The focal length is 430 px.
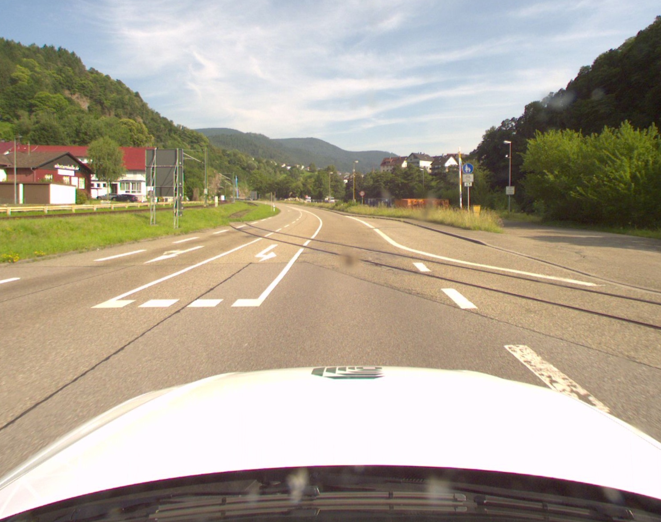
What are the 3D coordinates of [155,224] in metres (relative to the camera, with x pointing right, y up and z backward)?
(-10.52, 2.29, -26.22)

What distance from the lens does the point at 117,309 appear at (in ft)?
20.3

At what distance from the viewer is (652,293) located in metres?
7.00

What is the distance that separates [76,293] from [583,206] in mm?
30384

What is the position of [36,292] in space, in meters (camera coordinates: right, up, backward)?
(-5.09, -0.50, -7.76)

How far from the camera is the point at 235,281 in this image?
8.35 metres

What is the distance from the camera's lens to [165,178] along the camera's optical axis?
25886 mm

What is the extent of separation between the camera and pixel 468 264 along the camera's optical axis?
1030 centimetres

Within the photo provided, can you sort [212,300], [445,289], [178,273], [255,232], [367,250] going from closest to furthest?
[212,300] < [445,289] < [178,273] < [367,250] < [255,232]

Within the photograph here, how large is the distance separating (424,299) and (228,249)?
31.1ft

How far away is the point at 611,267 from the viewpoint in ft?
31.0

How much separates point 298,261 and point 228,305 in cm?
486

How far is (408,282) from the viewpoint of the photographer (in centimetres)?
799

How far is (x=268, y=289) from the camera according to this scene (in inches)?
296

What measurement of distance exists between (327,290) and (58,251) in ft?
37.0

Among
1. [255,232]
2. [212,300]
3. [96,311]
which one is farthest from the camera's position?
[255,232]

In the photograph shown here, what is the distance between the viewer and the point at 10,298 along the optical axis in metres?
7.28

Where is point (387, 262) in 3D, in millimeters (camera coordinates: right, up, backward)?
(1451, 4, -10945)

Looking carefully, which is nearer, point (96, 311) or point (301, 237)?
point (96, 311)

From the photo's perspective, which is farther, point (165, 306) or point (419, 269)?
point (419, 269)

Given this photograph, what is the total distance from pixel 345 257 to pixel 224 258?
3.34 metres

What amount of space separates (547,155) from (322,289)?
90.1ft

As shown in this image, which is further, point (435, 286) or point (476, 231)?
point (476, 231)
